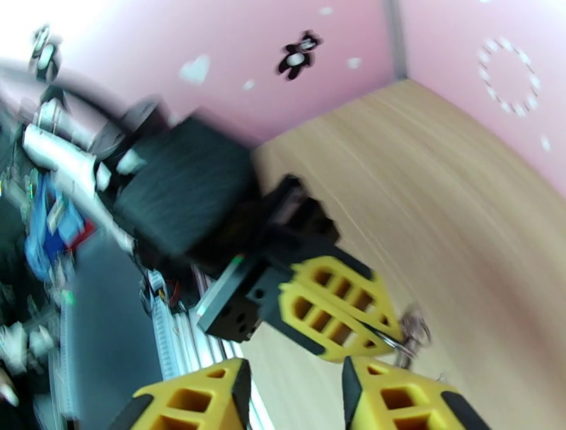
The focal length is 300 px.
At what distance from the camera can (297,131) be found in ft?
2.407

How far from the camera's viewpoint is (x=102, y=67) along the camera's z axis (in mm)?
507

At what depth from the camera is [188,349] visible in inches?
18.39

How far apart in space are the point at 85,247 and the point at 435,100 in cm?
108.6

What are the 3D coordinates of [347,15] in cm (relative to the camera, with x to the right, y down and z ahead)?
(14.3, -55.5, 63.8)

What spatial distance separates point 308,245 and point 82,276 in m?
0.796

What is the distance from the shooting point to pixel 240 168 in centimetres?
8.7

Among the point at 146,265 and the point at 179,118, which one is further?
the point at 179,118

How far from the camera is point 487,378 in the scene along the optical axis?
0.307 m

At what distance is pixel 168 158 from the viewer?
0.085m

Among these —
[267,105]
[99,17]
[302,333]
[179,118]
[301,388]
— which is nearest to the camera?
[302,333]

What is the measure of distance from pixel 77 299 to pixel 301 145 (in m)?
0.722

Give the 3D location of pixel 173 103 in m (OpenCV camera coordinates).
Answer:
(-0.299, -0.297, 0.651)

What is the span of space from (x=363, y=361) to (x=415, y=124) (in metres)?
0.675

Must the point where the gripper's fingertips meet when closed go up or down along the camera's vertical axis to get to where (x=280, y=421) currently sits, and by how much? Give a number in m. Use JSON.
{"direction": "down", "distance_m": 0.240}

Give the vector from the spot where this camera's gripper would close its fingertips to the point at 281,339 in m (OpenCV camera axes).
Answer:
(-0.021, 0.133, 0.349)

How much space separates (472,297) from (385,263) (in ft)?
0.525

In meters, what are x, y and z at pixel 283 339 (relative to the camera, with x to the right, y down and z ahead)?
(-0.016, 0.181, 0.438)

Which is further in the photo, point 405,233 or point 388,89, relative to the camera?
point 388,89

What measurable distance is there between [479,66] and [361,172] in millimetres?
398

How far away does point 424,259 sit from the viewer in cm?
44.9

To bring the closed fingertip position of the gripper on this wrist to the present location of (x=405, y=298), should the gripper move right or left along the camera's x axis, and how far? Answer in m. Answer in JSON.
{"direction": "right", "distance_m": 0.168}

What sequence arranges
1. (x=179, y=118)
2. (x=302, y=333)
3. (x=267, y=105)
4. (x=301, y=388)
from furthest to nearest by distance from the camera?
(x=267, y=105) → (x=179, y=118) → (x=301, y=388) → (x=302, y=333)

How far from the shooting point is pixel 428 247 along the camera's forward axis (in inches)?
18.10

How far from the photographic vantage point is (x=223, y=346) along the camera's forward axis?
0.460 m

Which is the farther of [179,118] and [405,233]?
[179,118]

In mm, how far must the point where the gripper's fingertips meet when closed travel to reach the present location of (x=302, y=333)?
46
